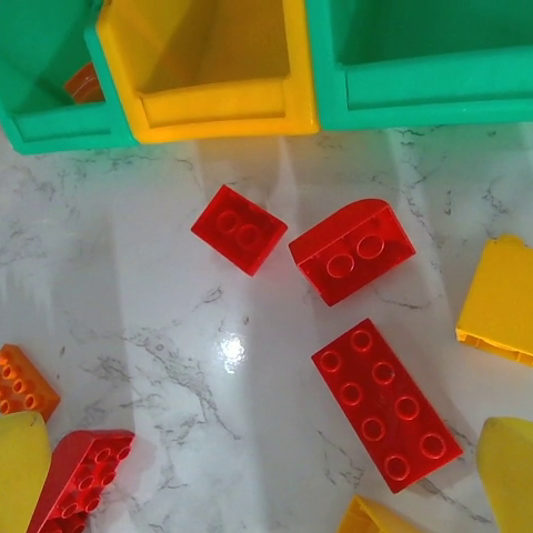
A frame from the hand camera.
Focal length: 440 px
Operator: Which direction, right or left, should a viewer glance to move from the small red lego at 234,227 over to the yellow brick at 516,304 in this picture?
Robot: Right.
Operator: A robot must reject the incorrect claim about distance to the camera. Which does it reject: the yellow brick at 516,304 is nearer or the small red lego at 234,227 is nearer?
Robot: The small red lego is nearer.
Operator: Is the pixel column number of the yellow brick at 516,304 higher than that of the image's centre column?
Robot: Yes.
